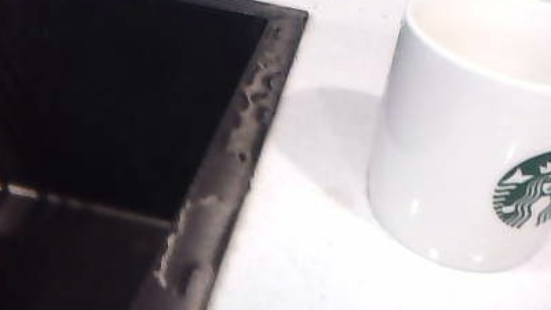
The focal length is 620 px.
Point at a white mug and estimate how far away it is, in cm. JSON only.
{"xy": [513, 99], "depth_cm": 20.8}
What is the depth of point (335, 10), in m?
0.46
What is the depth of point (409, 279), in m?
0.25
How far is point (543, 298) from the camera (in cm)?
25.0
